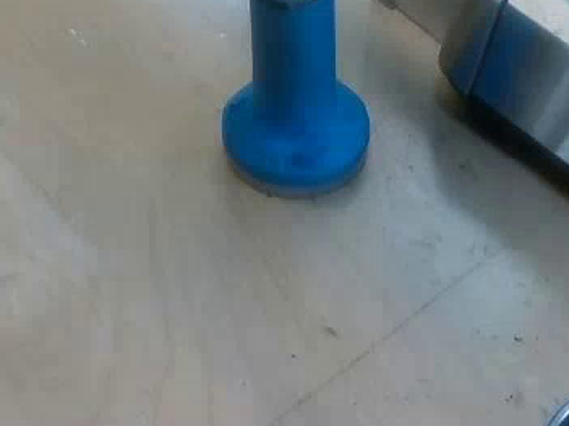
Q1. What's the camera depth reading for the surface at (539, 243)?
A1. That's 0.319 m.

Q2. If I'm looking through this camera, how far away is the surface at (385, 15)?
A2. I'd estimate 0.397 m.

Q3. The surface at (539, 243) and the surface at (260, 315): distance?
A3. Approximately 0.094 m.

Q4. What's the distance from my viewpoint to the surface at (174, 203)?
A4. I'd estimate 0.334 m.

Q5. Less than 0.5 m from the camera: is that where the surface at (260, 315) is?
A5. yes

Q6. How far off is the surface at (312, 261) from whoever took this picture?
A6. Around 0.316 m.

Q7. The surface at (183, 323) — depth?
A7. Somewhere near 0.302 m.

Q8. Measure the surface at (385, 15) to the surface at (174, 203), straight line.
A8. That's roughly 0.125 m.

